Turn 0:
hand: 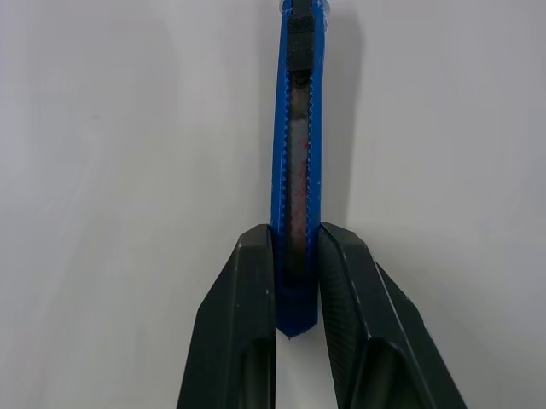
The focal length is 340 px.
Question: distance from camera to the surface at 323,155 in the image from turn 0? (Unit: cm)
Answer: Its depth is about 10.3 cm.

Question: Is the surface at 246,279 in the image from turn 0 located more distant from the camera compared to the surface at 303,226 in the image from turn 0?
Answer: nope

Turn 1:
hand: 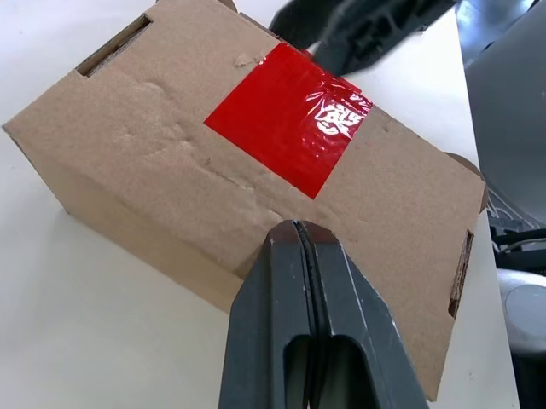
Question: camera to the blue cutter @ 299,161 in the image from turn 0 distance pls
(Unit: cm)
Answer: Around 9.6 cm.

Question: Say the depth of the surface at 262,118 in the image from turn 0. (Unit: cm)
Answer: 10.7 cm.

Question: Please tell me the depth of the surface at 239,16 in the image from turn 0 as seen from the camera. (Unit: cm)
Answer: 11.9 cm or so.

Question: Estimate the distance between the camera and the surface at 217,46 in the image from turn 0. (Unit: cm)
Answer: Roughly 11.7 cm.

